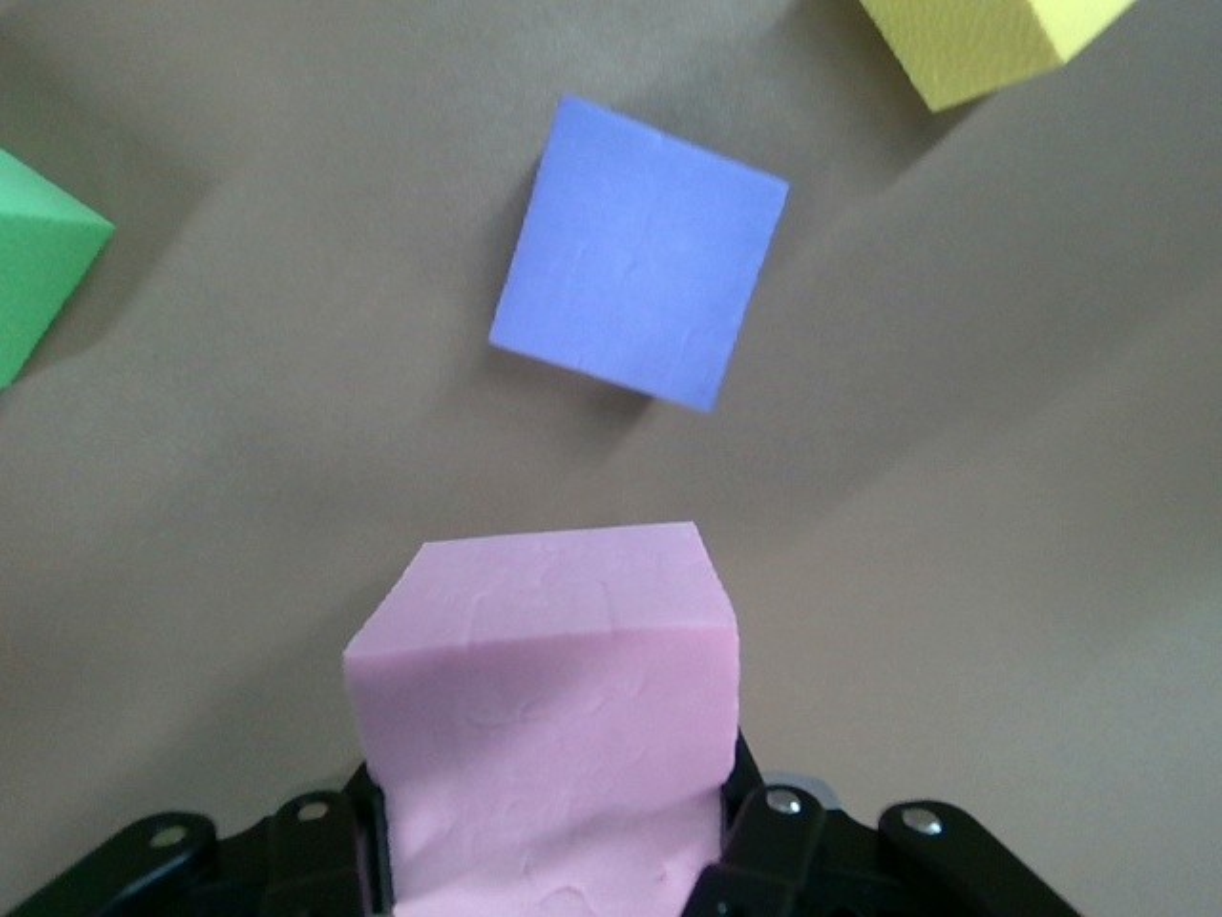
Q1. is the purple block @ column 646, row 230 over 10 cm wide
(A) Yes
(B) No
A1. (B)

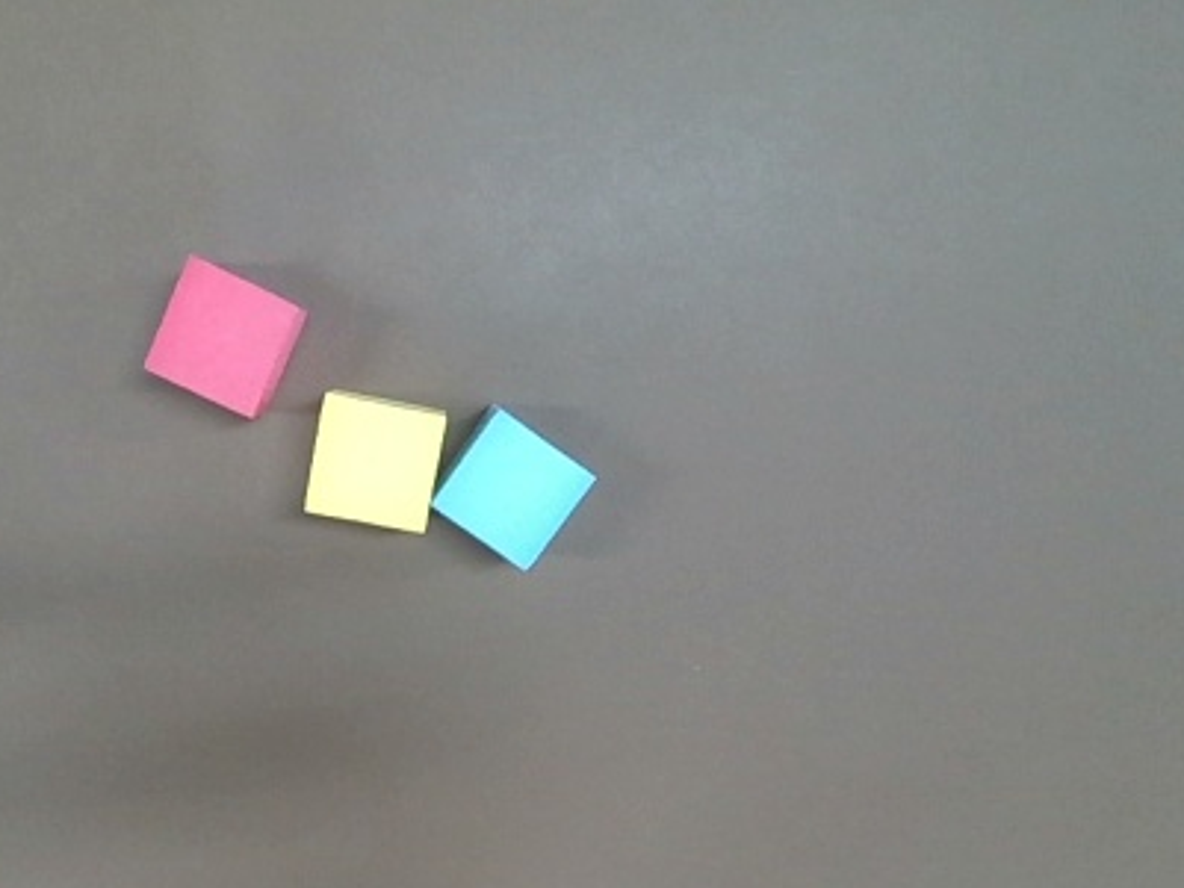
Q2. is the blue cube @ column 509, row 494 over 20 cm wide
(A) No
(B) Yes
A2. (A)

